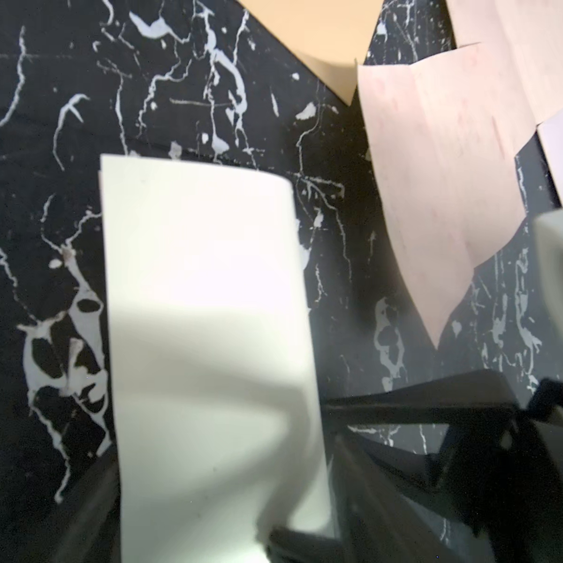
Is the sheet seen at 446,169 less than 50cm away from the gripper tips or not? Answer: yes
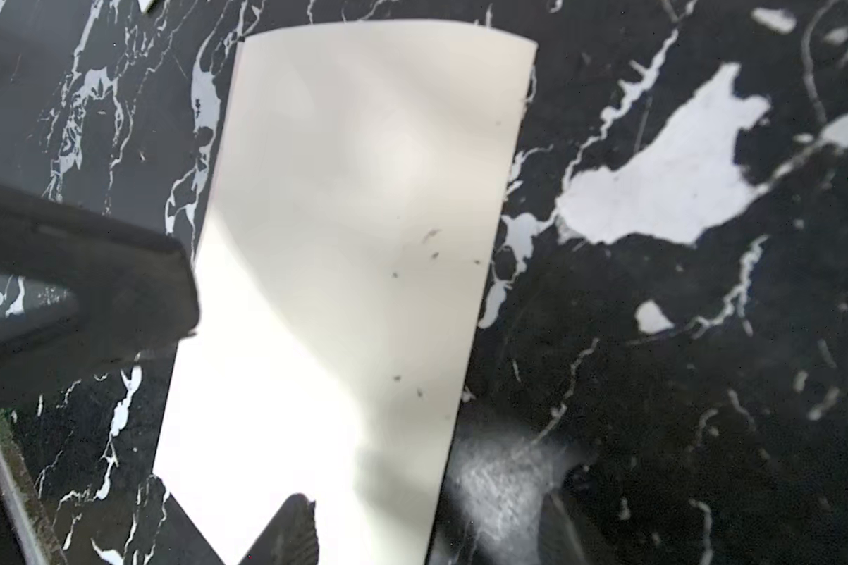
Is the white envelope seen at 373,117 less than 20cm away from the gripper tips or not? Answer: yes
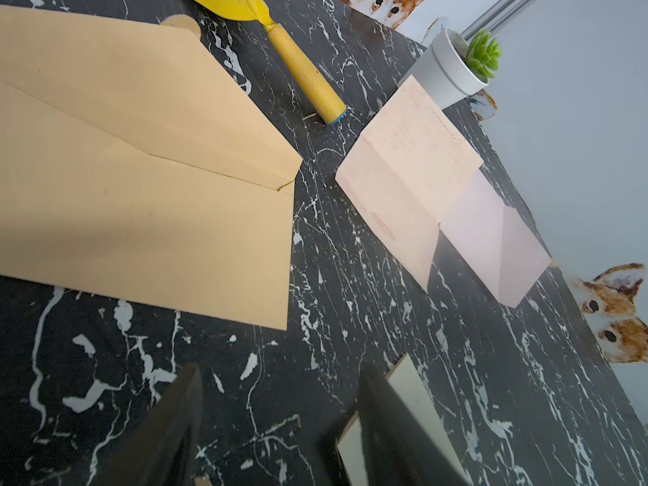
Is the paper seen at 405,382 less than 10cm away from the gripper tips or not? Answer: no
